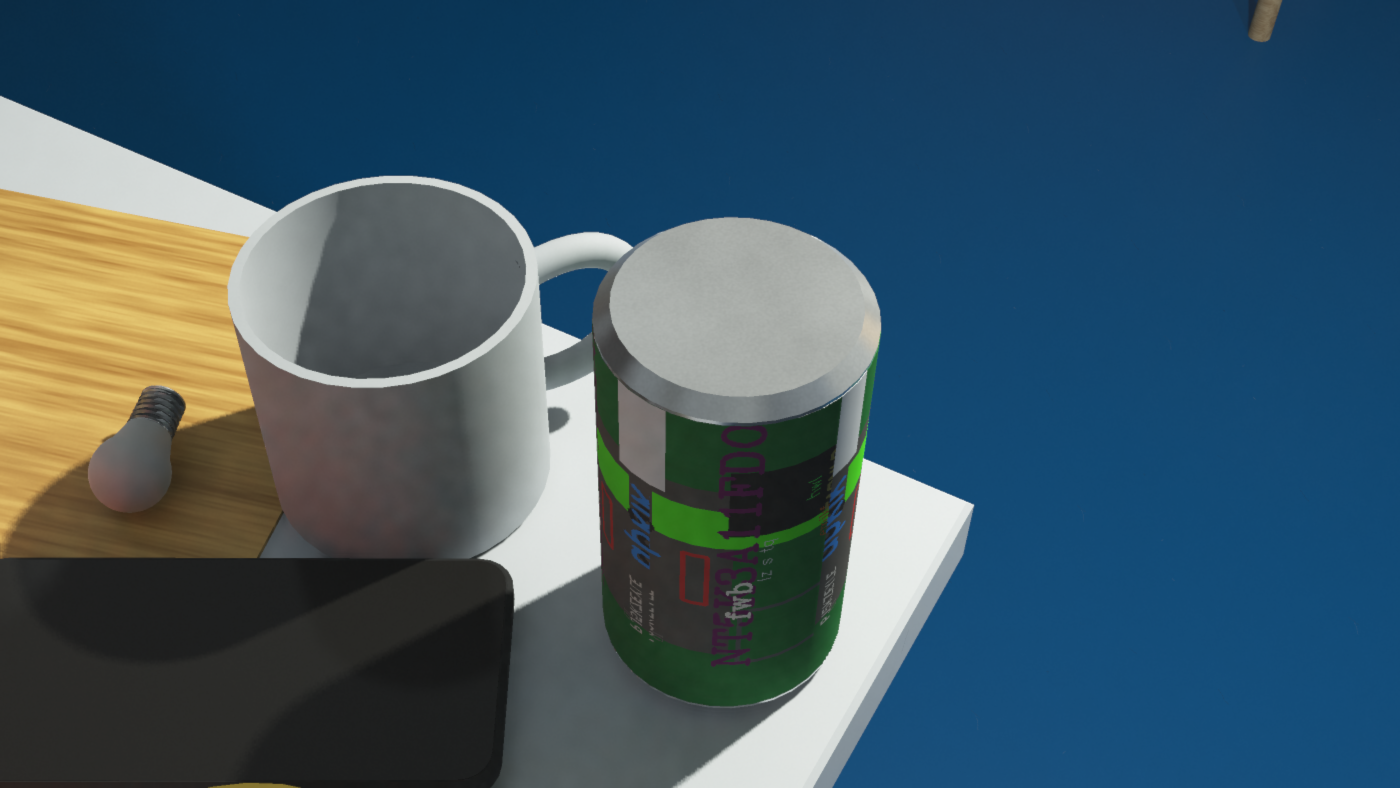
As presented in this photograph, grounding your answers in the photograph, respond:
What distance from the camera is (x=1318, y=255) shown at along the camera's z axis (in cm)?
185.9

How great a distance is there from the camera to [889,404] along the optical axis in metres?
1.697

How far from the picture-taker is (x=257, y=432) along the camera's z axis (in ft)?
1.686

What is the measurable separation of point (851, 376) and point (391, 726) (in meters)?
0.157

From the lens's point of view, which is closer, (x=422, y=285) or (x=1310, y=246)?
(x=422, y=285)

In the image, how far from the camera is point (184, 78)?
6.666 ft

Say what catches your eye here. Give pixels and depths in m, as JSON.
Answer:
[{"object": "bulb", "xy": [138, 454], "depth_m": 0.479}, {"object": "can", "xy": [729, 454], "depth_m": 0.372}]

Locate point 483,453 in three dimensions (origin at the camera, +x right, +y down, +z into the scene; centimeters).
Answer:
(-5.8, 1.6, 45.7)

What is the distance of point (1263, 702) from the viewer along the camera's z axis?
1469mm

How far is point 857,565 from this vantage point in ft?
1.596

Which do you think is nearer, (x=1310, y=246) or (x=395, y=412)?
(x=395, y=412)

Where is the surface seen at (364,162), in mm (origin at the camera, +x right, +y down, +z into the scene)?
(-383, -264, 1934)

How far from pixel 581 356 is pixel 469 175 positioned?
1.454 meters

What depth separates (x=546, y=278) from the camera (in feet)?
1.551

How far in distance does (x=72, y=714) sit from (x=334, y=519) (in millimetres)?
83

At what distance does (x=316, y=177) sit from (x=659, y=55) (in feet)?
1.485

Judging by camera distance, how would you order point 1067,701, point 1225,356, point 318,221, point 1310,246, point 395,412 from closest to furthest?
1. point 395,412
2. point 318,221
3. point 1067,701
4. point 1225,356
5. point 1310,246

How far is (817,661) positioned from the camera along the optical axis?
0.453 meters
